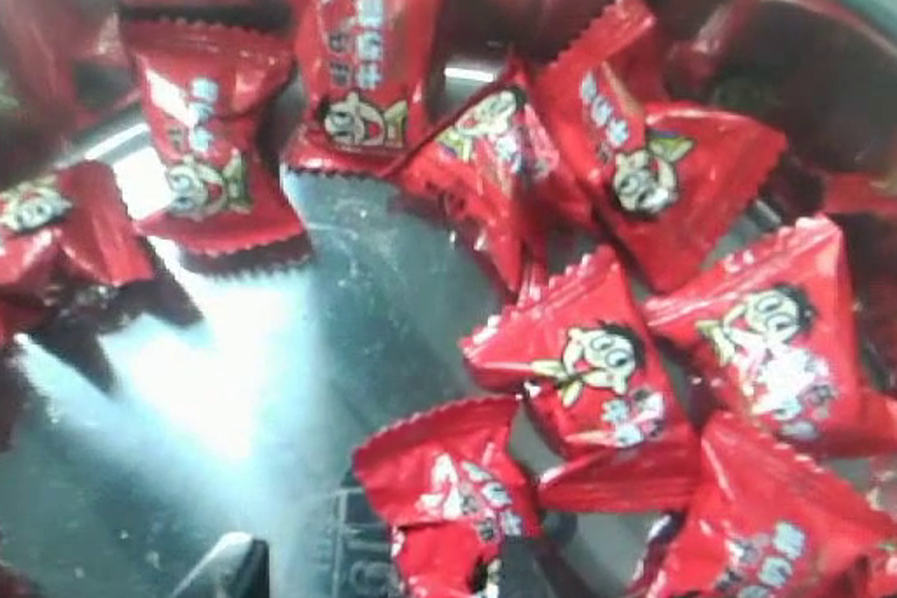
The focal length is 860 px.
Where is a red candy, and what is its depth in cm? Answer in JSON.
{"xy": [764, 326], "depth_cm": 13.0}
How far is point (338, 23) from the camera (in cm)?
13.6
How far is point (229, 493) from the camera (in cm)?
14.8
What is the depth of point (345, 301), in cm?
15.1
